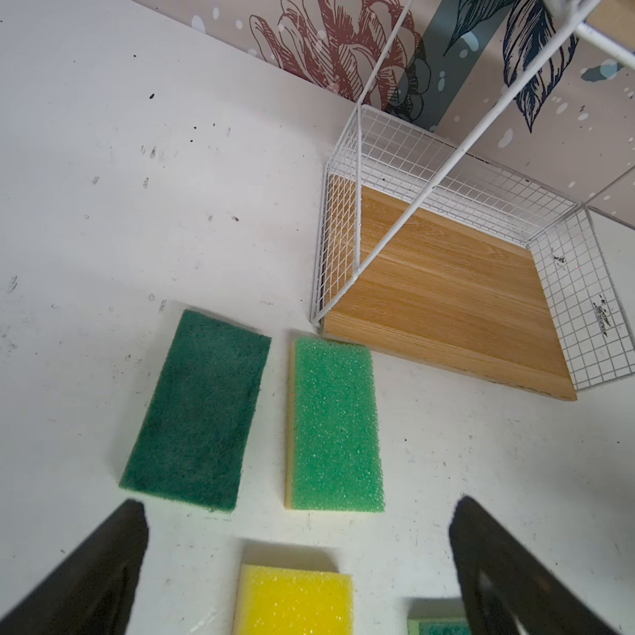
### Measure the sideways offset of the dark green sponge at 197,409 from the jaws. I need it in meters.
left 0.063 m

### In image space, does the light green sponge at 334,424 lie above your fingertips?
yes

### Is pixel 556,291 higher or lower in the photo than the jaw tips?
higher

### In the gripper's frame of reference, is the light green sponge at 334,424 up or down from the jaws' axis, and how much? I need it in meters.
down 0.102 m

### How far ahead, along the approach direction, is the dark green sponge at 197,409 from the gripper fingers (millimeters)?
122 mm

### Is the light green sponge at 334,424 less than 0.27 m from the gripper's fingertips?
yes

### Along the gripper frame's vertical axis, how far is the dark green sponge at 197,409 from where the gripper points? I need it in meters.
down 0.072 m

